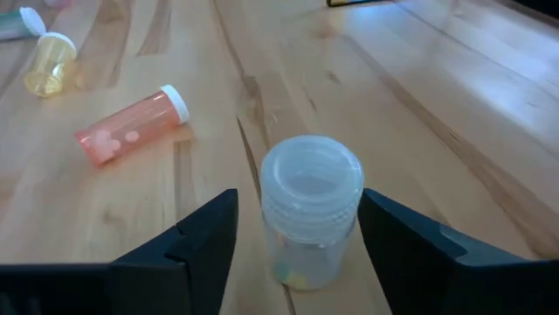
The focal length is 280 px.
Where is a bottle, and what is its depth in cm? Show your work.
Location: (311, 178)
Endpoints: (262, 212), (355, 212)
Size in pixels = 355 - 262 = 93 px
Actual size ≈ 3.2 cm
Distance from the camera = focal length * actual size / size in pixels = 280 * 3.2 / 93 = 9.6 cm
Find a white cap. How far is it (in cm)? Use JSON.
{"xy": [31, 18], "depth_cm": 29.2}
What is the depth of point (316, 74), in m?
0.267
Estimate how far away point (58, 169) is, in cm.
19.0
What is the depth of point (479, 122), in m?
0.214
